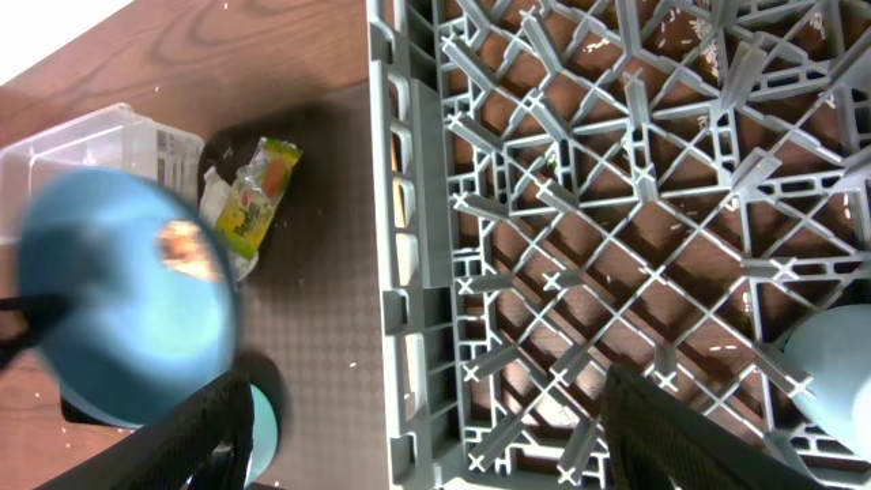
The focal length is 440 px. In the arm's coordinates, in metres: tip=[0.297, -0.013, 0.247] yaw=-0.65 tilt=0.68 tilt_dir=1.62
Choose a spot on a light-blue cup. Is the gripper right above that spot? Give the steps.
Light-blue cup: pixel (826, 349)
Going straight down, the gripper lands at: (594, 315)
Offset right in the picture ≈ 0.114 m
Offset up in the picture ≈ -0.006 m
Picture right, in the arm's axes = (cos(yaw), sin(yaw)) = (cos(-0.65), sin(-0.65)) = (0.796, -0.605)
Picture up, in the arm's axes = (-sin(yaw), cos(yaw)) = (0.605, 0.796)
Move = offset right × picture right + offset up × picture up = 0.114 × (0.796, -0.605) + (-0.006) × (0.605, 0.796) = (0.087, -0.074) m
New position = tip + move = (0.297, -0.013) + (0.087, -0.074) = (0.384, -0.087) m
Distance to move = √(0.087² + (-0.074)²) = 0.114 m
Lined up (within 0.02 m)? 0.114 ≥ 0.02, so no
